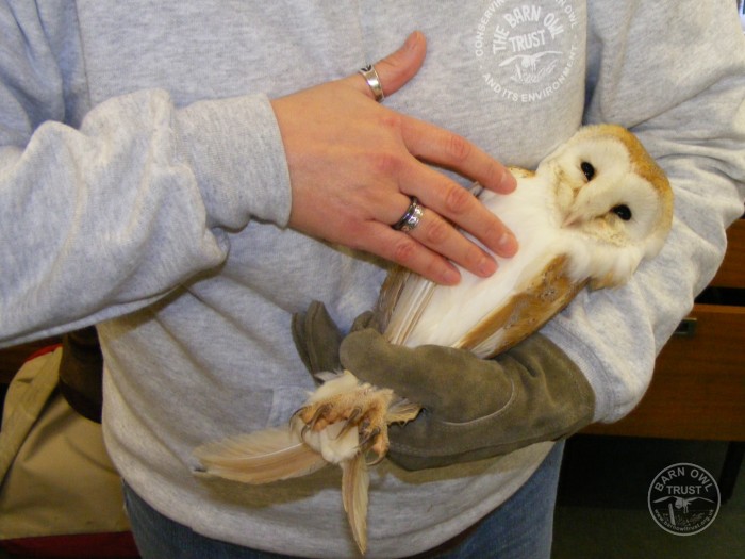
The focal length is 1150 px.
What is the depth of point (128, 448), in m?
0.867
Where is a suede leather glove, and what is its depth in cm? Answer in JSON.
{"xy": [466, 394], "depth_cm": 71.7}
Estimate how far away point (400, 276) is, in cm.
77.3
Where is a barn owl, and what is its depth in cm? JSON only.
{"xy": [477, 313], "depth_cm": 76.7}
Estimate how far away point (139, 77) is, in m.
0.698
